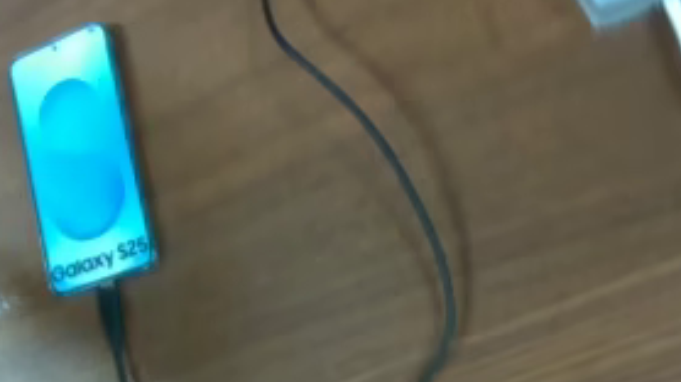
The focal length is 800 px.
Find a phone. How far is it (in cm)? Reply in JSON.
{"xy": [89, 204], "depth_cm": 44.3}
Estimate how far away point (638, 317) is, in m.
0.359
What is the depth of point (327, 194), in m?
0.409
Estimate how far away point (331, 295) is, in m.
0.404
